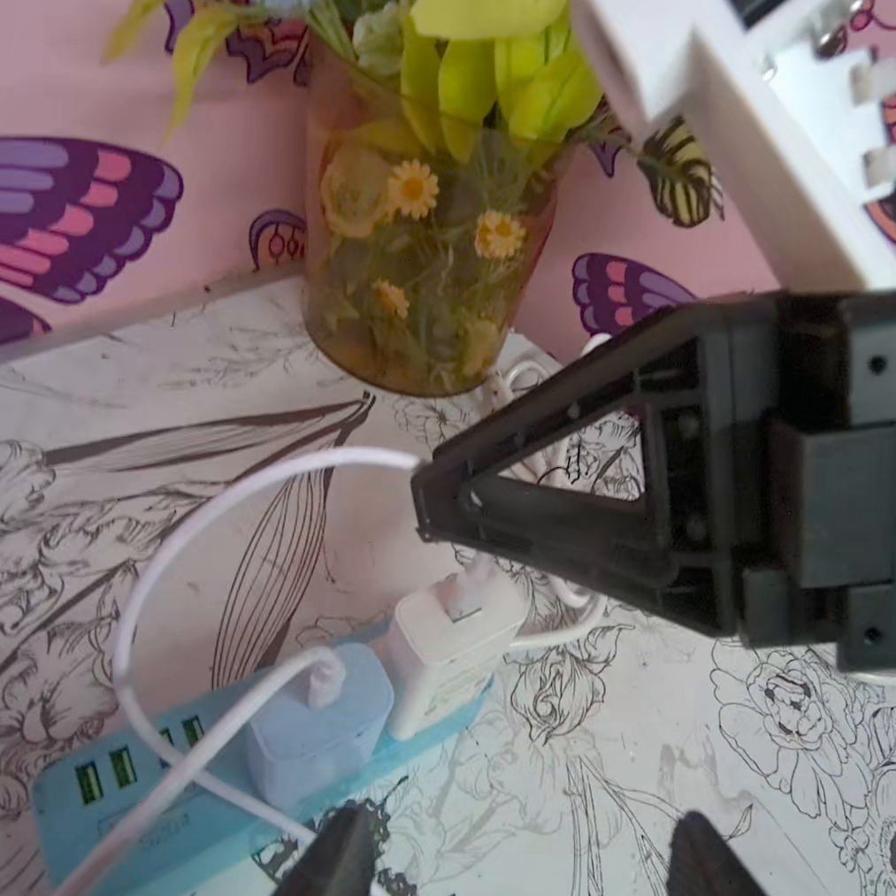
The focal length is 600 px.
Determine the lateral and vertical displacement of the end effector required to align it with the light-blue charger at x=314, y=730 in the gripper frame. Left 6.5 cm, down 5.3 cm.
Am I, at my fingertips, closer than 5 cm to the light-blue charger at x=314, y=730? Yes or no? No.
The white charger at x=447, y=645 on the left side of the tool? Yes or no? Yes.
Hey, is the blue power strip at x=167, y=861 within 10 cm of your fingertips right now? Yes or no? No.
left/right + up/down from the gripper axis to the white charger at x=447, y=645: Left 2.6 cm, down 3.9 cm.
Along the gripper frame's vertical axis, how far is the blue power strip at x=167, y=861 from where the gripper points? Down 8.9 cm.
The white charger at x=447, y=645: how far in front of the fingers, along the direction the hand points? 9.4 cm.
